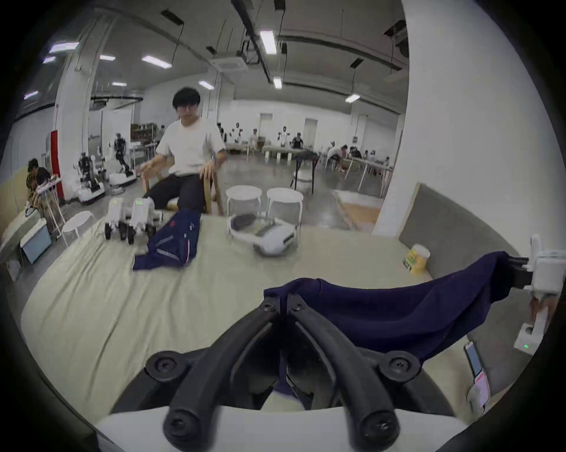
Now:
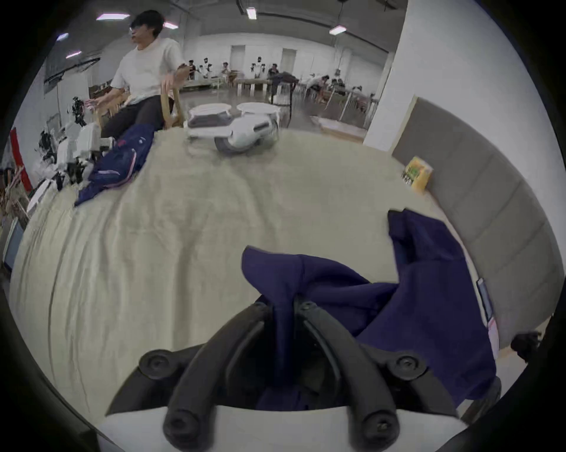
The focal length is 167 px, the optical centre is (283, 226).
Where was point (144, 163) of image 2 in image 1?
[196, 251]
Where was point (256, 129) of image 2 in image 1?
[284, 241]
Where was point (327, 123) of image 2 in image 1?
[345, 196]
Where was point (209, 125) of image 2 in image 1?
[247, 228]
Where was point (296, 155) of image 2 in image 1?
[315, 258]
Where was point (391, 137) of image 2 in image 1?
[400, 219]
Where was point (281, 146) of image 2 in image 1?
[304, 246]
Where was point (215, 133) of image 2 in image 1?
[253, 240]
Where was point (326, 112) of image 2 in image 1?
[345, 183]
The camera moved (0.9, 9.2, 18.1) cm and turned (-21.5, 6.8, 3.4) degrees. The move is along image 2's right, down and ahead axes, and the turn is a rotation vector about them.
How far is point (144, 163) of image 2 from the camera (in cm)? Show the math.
In image 1: (196, 251)
Lens distortion: too large to triangulate
Depth by eye ≈ 36.8 cm
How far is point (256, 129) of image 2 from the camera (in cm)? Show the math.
In image 1: (284, 241)
Lens distortion: too large to triangulate
Depth by eye ≈ 42.1 cm
